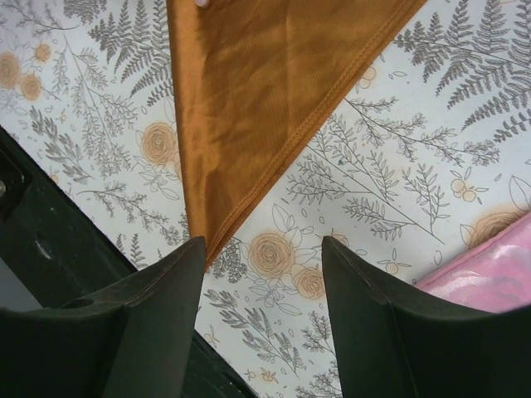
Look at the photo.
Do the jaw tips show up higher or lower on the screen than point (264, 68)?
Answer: lower
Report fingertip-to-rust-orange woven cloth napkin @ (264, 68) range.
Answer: 17.5 cm
